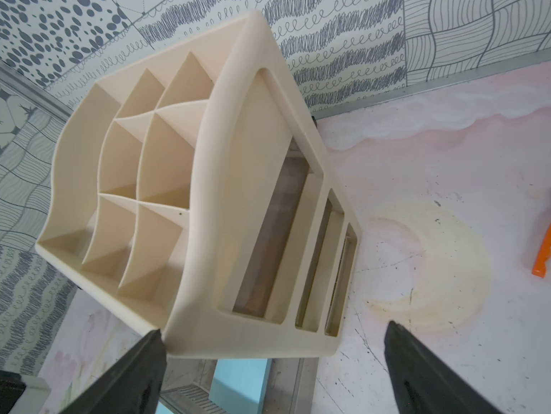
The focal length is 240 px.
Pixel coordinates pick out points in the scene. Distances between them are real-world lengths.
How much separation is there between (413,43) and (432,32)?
25mm

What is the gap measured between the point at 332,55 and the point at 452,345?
1.342ft

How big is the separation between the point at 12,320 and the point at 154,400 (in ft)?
2.438

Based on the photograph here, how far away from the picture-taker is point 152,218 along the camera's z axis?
151 millimetres

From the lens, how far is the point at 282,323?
0.164 meters

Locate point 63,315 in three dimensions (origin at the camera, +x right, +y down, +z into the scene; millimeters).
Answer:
(-558, 265, 627)

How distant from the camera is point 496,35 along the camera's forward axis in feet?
1.121

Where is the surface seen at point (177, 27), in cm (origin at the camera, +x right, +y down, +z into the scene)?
(-16.7, -28.5, 40.4)

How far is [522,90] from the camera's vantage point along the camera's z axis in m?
0.323

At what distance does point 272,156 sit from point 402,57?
0.374 m

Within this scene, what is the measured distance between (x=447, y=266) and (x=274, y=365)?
0.242 m

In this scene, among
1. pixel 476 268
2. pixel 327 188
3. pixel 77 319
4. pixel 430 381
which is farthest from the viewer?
pixel 77 319

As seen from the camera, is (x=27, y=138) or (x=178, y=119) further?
(x=27, y=138)

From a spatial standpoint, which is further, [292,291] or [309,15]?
[309,15]

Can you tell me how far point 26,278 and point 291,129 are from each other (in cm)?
75.9

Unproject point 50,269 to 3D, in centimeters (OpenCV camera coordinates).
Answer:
(-57.5, 14.9, 60.7)

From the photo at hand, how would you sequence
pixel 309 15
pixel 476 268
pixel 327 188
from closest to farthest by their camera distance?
pixel 327 188, pixel 476 268, pixel 309 15

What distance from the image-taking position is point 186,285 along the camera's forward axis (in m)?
0.100

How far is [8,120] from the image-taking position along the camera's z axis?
556 mm

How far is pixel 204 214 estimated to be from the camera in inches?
3.94

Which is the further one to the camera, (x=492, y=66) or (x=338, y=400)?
(x=492, y=66)

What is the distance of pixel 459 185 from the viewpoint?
1.015ft

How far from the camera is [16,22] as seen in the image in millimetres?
448
